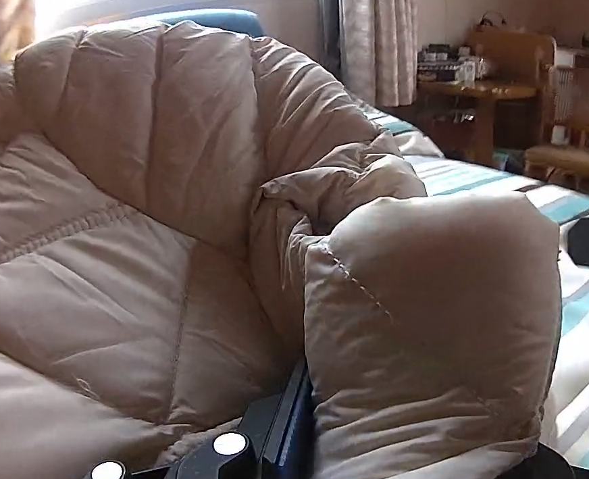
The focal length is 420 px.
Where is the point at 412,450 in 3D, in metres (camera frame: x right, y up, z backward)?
(0.023, -0.043, -0.074)

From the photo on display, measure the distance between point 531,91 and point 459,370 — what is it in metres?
1.688

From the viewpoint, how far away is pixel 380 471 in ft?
0.248

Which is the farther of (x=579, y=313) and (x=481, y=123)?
(x=481, y=123)

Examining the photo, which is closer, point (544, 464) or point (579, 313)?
point (544, 464)

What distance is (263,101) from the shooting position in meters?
0.153

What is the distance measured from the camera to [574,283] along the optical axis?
0.854ft

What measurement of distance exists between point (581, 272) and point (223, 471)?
1.025ft

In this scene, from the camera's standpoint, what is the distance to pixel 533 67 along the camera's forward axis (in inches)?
58.44

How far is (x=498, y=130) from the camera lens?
158.8 centimetres

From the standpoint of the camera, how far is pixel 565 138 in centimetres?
144.5

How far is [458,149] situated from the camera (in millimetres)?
1528

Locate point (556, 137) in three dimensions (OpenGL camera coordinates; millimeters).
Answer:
(1073, 453, -1455)

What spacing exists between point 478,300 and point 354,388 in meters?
0.035

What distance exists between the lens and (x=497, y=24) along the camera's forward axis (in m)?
1.762

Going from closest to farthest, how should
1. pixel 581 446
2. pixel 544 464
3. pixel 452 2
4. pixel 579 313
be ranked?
pixel 544 464 → pixel 581 446 → pixel 579 313 → pixel 452 2

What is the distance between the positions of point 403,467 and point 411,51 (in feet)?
5.148

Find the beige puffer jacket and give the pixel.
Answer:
(123, 255)
